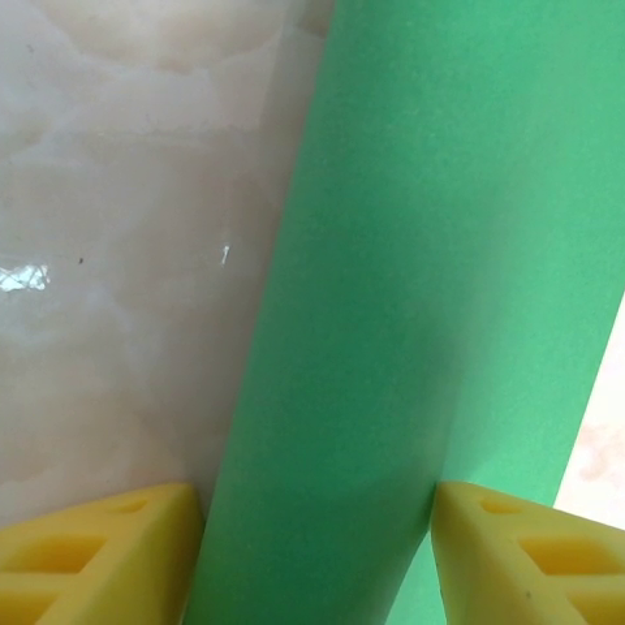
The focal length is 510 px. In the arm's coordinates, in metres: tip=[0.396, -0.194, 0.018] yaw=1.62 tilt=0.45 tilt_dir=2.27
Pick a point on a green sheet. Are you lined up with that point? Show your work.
Green sheet: pixel (486, 149)
Where the gripper would land: (312, 503)
Gap right in the picture ~ 0.022 m
Gap up in the picture ~ 0.062 m
Picture right, in the arm's axes = (cos(yaw), sin(yaw)) = (cos(1.62), sin(1.62)) = (-0.049, 0.999)
Picture up, in the arm's axes = (-sin(yaw), cos(yaw)) = (-0.999, -0.049)
Move = gap right * picture right + gap up * picture up = 0.022 * (-0.049, 0.999) + 0.062 * (-0.999, -0.049) = (-0.063, 0.019) m
New position = tip + move = (0.396, -0.194) + (-0.063, 0.019) = (0.333, -0.175) m
Distance to move = sqrt((-0.063)**2 + 0.019**2) = 0.066 m
Lined up (within 0.02 m)? 0.066 >= 0.02, so no
